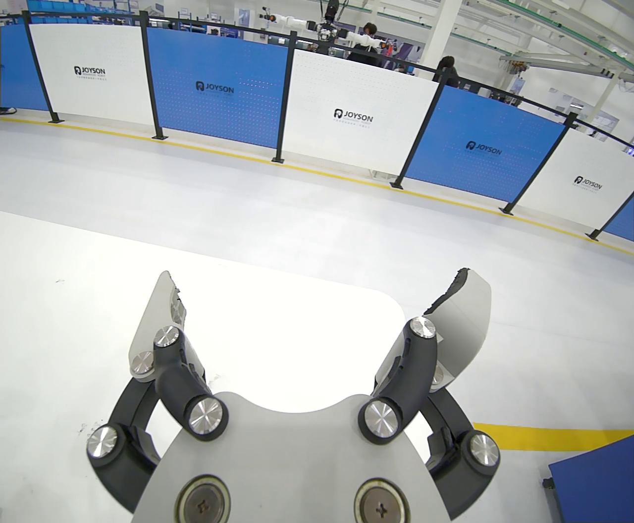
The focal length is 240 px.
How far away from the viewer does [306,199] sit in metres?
2.077

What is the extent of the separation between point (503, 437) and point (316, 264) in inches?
49.16

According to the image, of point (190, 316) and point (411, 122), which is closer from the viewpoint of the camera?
point (190, 316)

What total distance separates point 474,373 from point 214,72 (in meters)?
3.003

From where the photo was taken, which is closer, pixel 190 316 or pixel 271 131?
pixel 190 316

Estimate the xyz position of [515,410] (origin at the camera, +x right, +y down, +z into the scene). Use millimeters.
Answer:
(1054, 710, 1007)

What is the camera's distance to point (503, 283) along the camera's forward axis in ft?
5.418

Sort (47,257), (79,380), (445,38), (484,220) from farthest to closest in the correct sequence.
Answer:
(484,220) > (445,38) > (47,257) > (79,380)

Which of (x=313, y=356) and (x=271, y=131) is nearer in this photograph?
(x=313, y=356)

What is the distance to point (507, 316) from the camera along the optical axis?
1.416m

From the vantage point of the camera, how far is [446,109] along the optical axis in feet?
6.797

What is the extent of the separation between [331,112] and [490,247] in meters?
1.912

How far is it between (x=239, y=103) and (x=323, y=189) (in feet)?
3.796

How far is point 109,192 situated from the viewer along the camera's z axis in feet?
5.894

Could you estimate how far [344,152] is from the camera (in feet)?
7.858

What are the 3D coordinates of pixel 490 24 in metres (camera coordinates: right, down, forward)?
(3.638, -4.326, 3.655)

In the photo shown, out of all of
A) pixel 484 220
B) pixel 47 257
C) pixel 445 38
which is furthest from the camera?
pixel 484 220

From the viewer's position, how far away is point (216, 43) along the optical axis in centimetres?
198.3

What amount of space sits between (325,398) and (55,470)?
0.994ft

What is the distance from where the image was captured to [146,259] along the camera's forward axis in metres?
0.458

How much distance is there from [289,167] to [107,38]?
206.3 centimetres

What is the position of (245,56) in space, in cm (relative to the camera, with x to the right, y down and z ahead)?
(-41.9, -180.0, 200.8)

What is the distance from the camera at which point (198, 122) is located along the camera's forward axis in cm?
242.1
